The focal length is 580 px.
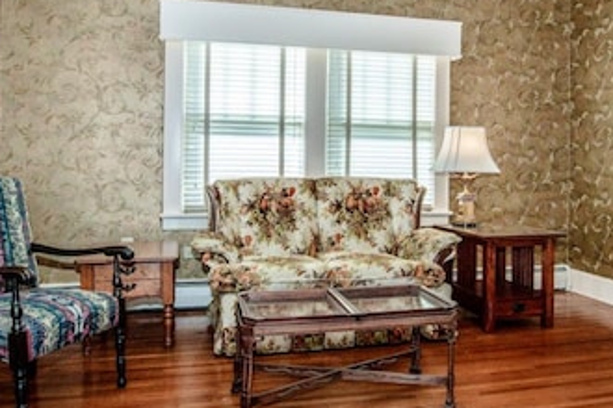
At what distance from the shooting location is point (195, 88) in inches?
170

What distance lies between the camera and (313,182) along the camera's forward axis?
4.14 m

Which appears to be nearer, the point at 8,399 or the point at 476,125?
the point at 8,399

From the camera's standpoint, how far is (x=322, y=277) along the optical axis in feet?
11.1

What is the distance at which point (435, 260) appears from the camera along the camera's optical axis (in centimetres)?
373

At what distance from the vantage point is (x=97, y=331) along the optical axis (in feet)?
9.19

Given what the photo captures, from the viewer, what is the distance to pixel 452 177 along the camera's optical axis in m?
4.75

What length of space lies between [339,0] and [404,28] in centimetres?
56

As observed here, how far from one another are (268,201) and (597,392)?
2.24 metres

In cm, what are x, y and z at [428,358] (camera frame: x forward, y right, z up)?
(329, 69, -86)

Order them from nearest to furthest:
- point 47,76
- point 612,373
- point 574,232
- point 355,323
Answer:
1. point 355,323
2. point 612,373
3. point 47,76
4. point 574,232

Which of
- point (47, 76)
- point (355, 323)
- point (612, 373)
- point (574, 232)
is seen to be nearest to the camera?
point (355, 323)

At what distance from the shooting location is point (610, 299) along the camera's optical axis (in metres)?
4.54

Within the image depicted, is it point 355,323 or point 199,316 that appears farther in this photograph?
point 199,316

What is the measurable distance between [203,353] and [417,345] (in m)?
1.24

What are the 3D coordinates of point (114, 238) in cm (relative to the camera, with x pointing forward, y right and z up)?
(425, -138, -24)

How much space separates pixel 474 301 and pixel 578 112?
6.65 feet

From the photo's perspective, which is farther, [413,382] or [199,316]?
[199,316]

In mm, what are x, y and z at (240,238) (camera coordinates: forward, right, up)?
(3919, -437, -221)

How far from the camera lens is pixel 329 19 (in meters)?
4.36

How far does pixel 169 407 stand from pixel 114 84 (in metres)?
2.45

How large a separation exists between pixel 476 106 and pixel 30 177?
348 centimetres

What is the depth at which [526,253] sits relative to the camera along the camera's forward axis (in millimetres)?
4224
